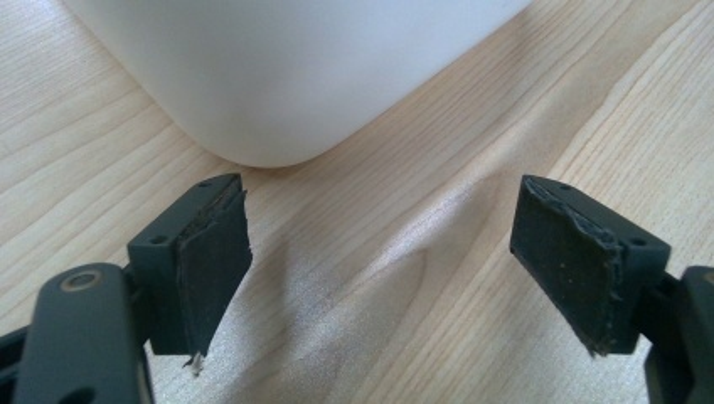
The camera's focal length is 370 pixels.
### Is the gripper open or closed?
The gripper is open.

### Is the camera closer to pixel x=613, y=106 than to the bin at x=278, y=76?
No.

### I need to know if pixel x=672, y=253 is closer than 60 mm to the camera.
No.

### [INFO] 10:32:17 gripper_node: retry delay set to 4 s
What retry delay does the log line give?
The retry delay is 4 s.

### What is the distance between the camera and pixel x=418, y=236? Roughly is fine. Tell me briefly.
Around 124 mm.

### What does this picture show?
It is a close-up view of a robot gripper's two dark fingers over a light wood-grain surface, with the rounded corner of a smooth white object at the top.

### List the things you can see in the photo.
Two black gripper fingers, a smooth white object with a rounded corner, and a light wood-grain surface.

### How do pixel x=297, y=116 and pixel x=713, y=201 compare, which is closer to the camera? Tell me briefly.
Pixel x=297, y=116, by the look of it.

